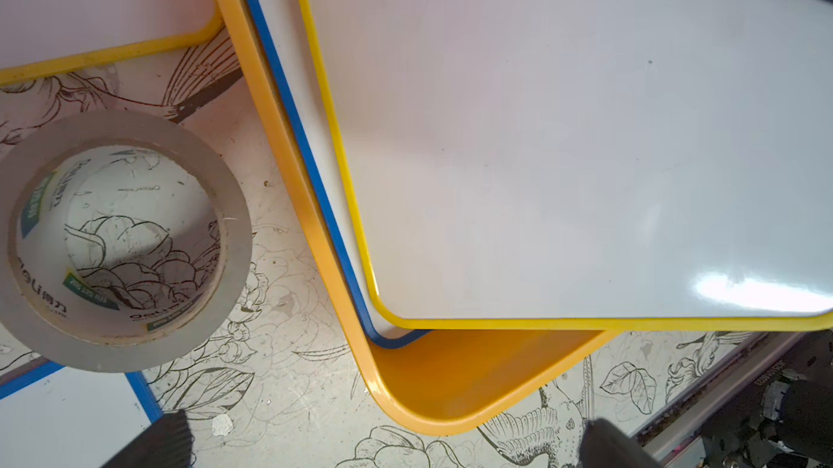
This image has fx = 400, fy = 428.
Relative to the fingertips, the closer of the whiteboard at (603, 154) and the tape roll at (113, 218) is the whiteboard.
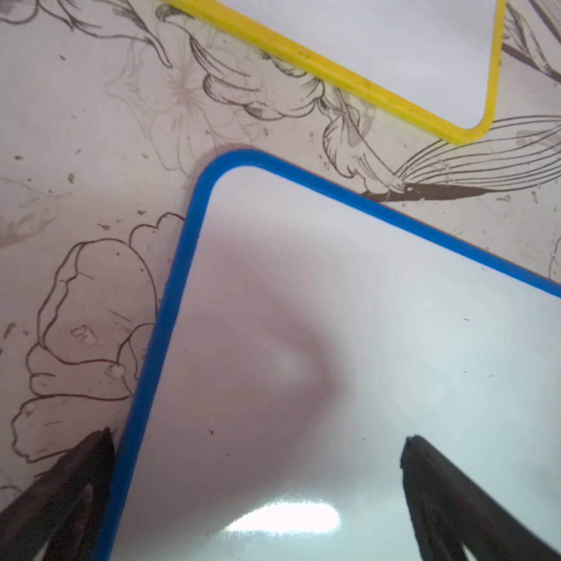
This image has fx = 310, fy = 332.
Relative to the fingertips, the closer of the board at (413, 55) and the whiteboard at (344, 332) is the whiteboard.
